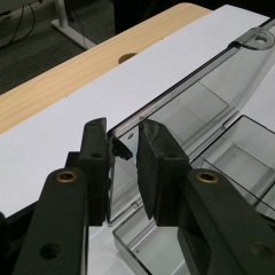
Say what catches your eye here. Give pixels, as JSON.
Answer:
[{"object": "lid", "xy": [208, 86]}]

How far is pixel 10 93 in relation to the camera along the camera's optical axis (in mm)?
380

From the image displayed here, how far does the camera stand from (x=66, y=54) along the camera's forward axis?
59.74 inches

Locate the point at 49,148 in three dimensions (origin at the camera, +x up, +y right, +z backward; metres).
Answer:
(-0.013, -0.106, -0.291)

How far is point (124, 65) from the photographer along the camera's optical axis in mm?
394

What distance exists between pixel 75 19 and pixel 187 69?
1.691 meters

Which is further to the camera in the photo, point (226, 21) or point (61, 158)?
point (226, 21)

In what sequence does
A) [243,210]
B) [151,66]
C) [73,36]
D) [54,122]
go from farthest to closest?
1. [73,36]
2. [151,66]
3. [54,122]
4. [243,210]

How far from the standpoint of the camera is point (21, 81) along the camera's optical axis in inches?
52.91

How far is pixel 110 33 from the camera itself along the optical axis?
1.687m

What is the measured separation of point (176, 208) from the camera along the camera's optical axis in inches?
3.37

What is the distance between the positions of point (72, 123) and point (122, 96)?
8.0 centimetres

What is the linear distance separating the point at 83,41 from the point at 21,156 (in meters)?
1.468

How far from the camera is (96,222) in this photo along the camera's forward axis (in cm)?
8.5

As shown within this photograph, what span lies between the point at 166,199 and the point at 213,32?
44.6 centimetres

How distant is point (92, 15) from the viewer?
1842 millimetres

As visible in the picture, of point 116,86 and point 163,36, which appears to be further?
point 163,36

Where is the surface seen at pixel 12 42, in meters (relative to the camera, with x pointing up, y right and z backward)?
(0.643, -0.849, -1.588)
